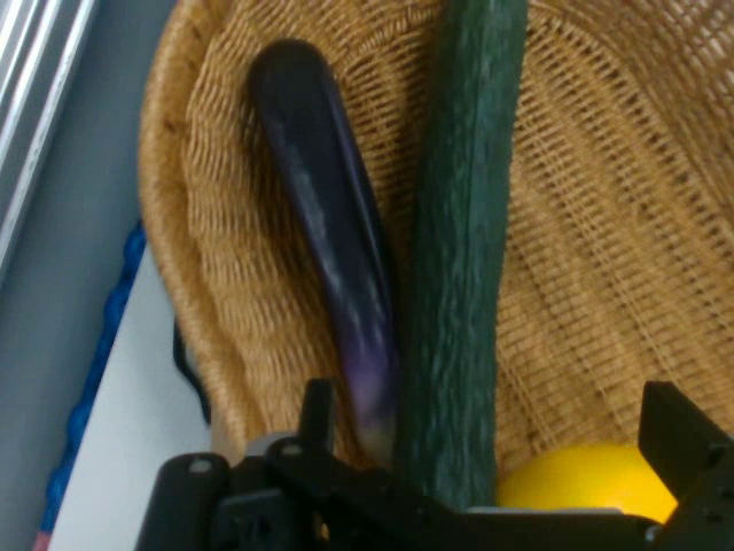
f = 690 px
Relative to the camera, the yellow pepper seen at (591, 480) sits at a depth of 0.23 meters.
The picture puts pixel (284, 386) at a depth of 0.29 meters.
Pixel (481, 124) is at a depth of 0.28 meters.
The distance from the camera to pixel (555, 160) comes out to 0.32 meters.
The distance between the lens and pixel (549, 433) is 0.30 meters.
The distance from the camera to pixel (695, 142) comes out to 0.31 meters.
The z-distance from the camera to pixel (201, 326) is 0.26 meters.
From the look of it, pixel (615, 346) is 0.30 meters from the camera.
